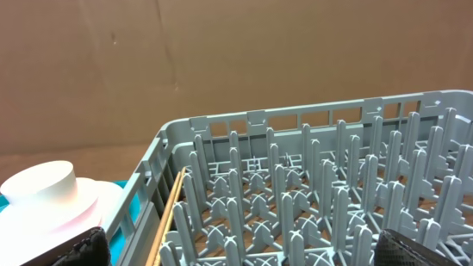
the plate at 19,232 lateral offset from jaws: left 258mm
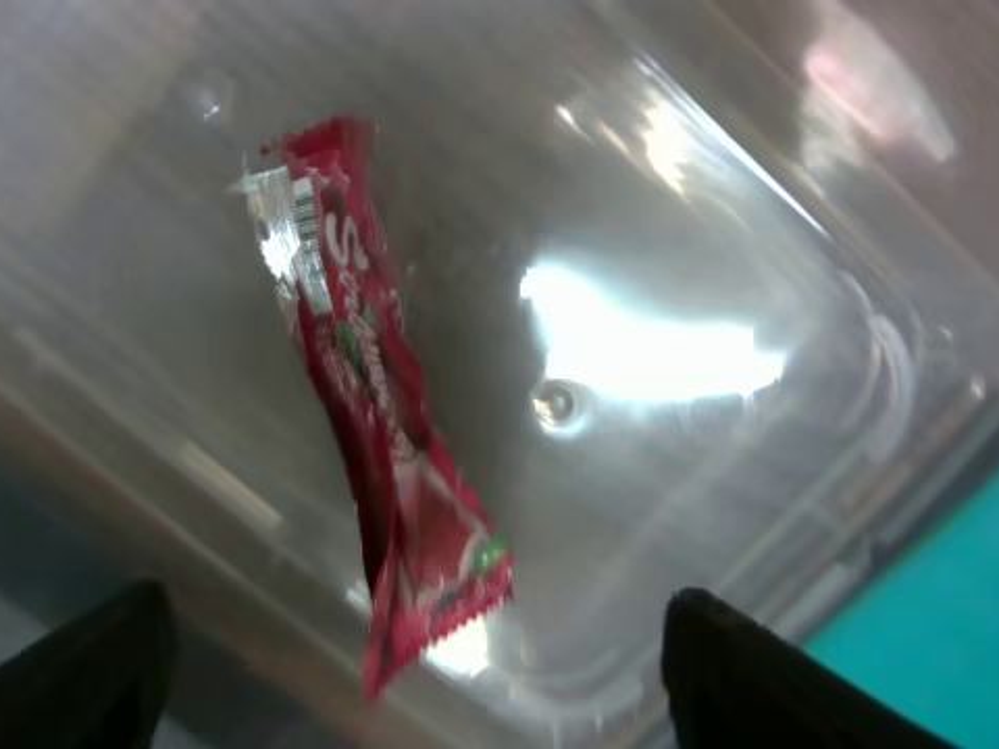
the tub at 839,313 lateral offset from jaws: right 112mm
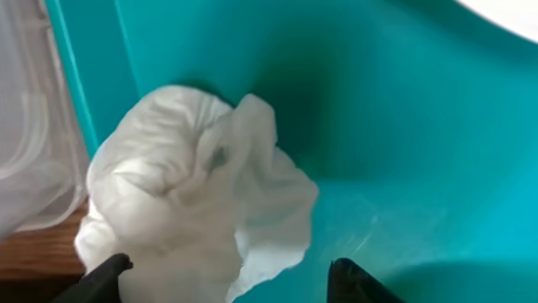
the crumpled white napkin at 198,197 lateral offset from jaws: left 9mm
